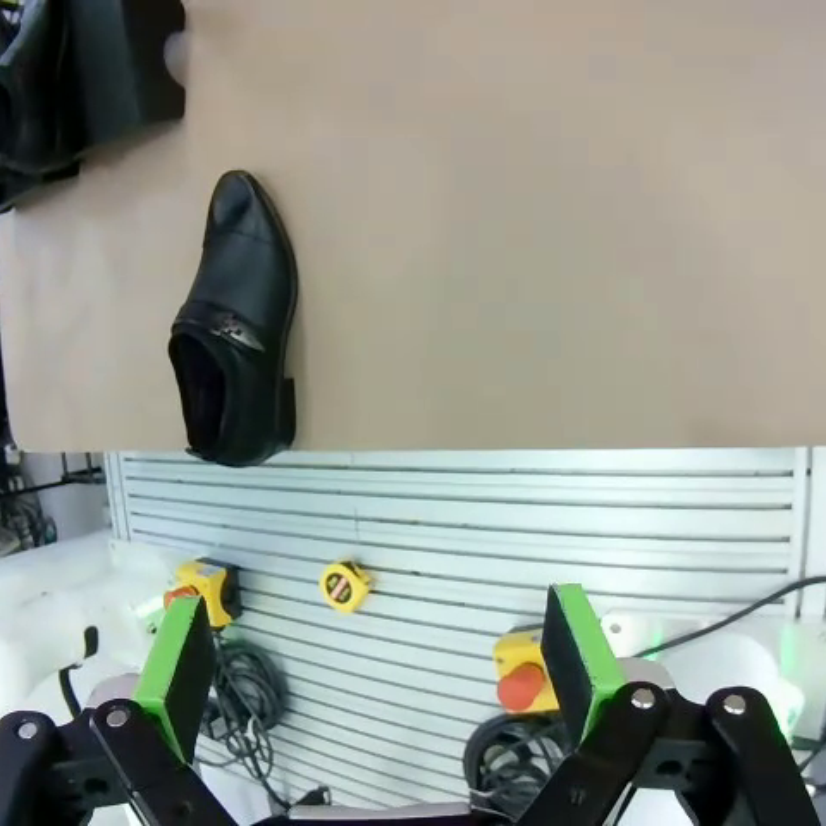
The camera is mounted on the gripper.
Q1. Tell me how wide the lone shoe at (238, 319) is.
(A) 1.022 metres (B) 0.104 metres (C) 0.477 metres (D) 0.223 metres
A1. (B)

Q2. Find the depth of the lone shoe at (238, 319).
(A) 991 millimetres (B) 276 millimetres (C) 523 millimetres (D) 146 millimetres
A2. (C)

